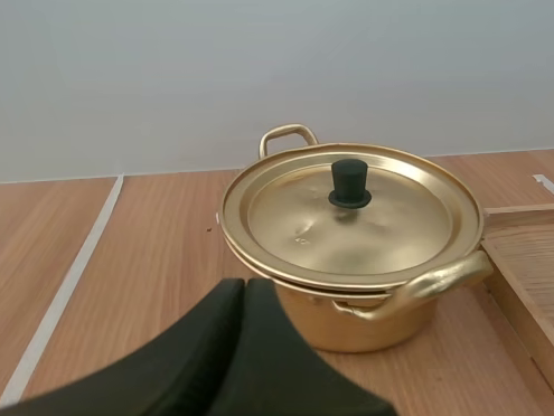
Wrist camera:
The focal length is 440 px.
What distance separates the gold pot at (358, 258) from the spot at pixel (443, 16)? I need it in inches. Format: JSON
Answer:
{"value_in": 11.8}
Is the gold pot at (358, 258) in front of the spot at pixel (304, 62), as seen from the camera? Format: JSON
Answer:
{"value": true}
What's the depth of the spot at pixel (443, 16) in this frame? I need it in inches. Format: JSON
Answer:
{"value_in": 16.3}
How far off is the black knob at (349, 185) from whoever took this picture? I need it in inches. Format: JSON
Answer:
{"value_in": 10.7}
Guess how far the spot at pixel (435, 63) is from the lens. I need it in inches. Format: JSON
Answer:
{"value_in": 17.4}
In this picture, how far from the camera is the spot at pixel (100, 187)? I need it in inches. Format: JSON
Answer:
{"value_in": 18.8}
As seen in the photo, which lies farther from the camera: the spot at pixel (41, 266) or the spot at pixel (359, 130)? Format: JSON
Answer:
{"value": "spot at pixel (359, 130)"}
